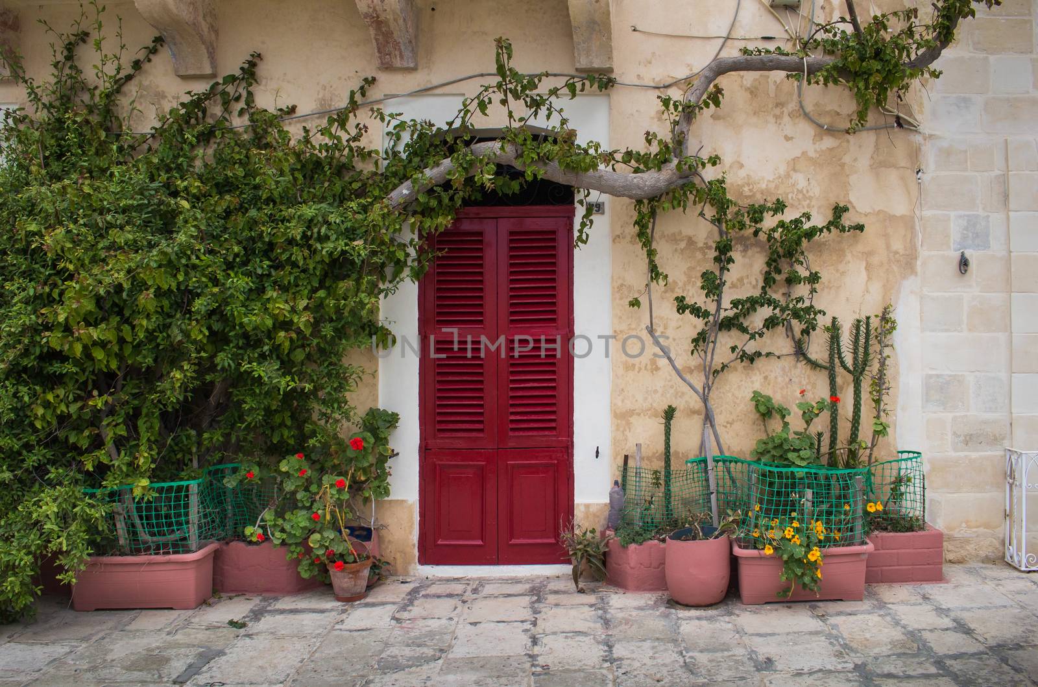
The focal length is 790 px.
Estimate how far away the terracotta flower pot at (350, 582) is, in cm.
528.1
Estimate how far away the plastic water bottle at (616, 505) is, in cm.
562.5
